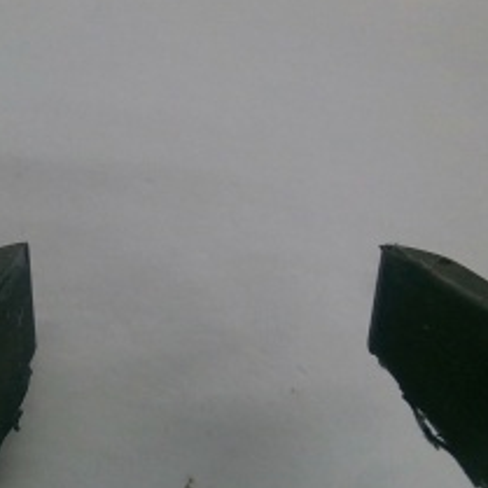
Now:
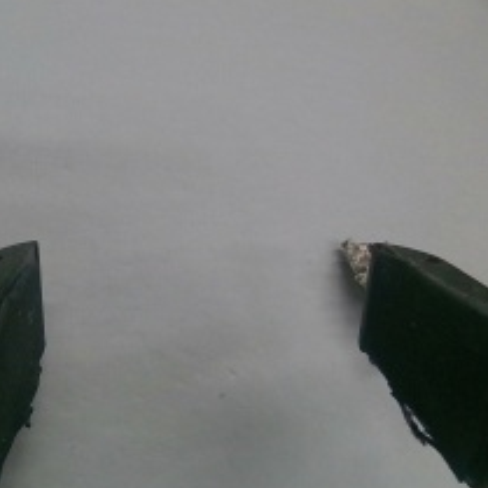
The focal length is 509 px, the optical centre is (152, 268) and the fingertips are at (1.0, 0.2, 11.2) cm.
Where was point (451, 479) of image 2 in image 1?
[466, 484]
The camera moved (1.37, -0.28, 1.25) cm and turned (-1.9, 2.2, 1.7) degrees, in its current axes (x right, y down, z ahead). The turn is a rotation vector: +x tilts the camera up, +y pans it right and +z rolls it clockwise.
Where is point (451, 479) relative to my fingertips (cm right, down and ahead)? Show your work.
Match in image 1: (466, 484)
Lens distortion: small
Corrected for the turn = (466, 484) rotated by (1.9, -2.2, -1.7) degrees = (442, 451)
Shift in y = 451 - 479 = -28 px
Pixels from centre = 451 - 268 = 183 px
Depth = (focal length * move down - pixels from centre * move ahead) / shift = (509 * (-0.28) - 183 * 1.25) / (-28) = (-142.52 - 228.75) / (-28) = -371.27 / (-28) = 13.3 cm
Right of the camera = (x - centre x) * depth / focal length = (451 - 152) * 13.3 / 509 = 7.8 cm
Down from the camera = (y - centre y) * depth / focal length = (479 - 268) * 13.3 / 509 = 5.5 cm
Offset = (right, down, depth) - fingertips = (7.8, 5.5, 13.3) - (1.0, 0.2, 11.2) = (6.8, 5.3, 2.1) cm
Would the fingertips close on that exact spot? no
